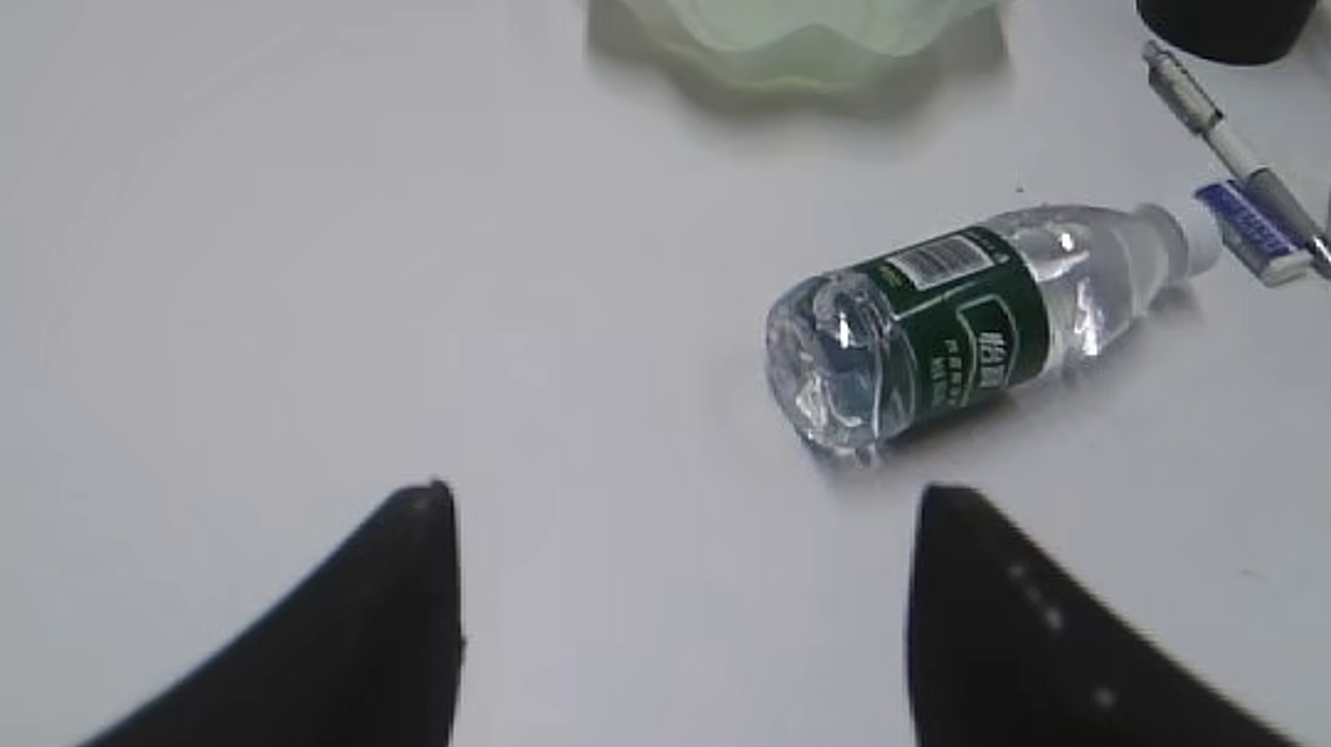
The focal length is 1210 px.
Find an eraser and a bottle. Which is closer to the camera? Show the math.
Eraser: pixel (1250, 230), depth ~ 49.5 cm
Bottle: pixel (905, 338), depth ~ 38.6 cm
Comparison: 38.6 < 49.5
Closer to the camera: bottle
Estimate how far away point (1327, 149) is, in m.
0.55
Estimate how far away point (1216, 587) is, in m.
0.39
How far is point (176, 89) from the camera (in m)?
0.53
